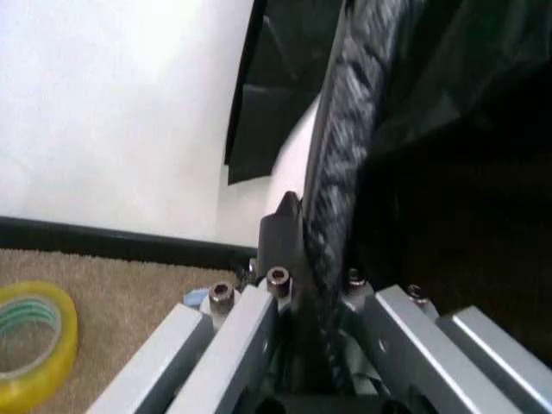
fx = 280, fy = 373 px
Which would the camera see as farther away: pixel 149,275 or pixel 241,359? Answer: Pixel 149,275.
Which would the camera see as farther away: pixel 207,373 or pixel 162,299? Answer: Pixel 162,299.
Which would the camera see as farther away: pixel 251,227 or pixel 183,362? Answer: Pixel 251,227.
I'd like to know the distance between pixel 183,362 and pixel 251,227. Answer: I'd say 47.3 centimetres.
